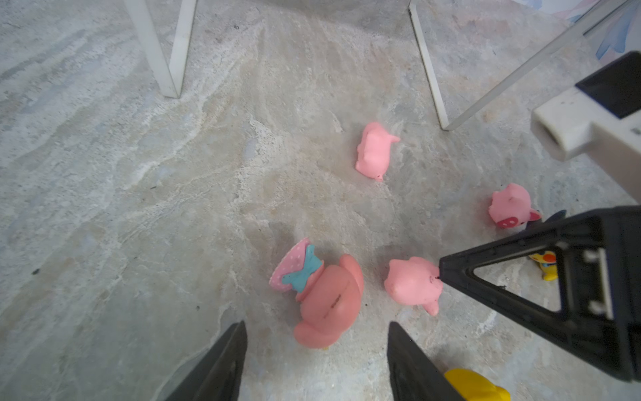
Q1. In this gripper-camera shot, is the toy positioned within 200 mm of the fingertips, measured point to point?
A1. Yes.

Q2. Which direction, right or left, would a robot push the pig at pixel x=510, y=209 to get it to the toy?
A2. Left.

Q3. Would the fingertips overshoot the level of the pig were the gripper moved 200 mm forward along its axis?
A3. Yes.

